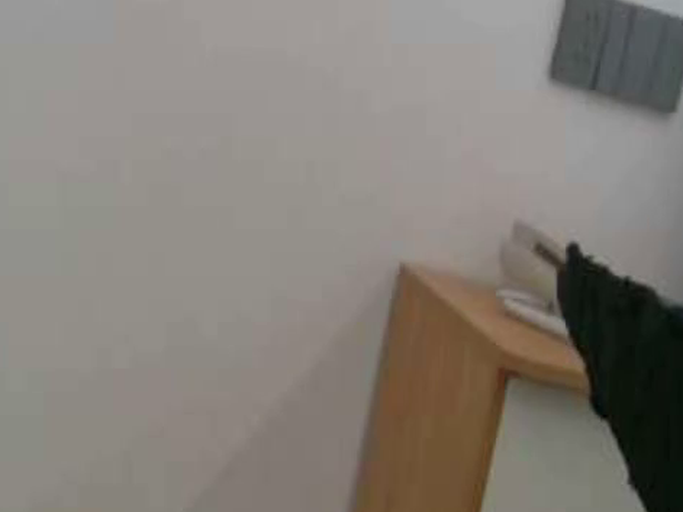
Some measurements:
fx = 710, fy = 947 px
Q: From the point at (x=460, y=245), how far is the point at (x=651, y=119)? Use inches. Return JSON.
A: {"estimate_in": 10.4}
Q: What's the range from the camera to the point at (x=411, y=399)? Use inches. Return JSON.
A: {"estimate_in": 33.1}
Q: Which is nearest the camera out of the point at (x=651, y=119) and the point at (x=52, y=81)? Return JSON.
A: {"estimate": "point at (x=52, y=81)"}
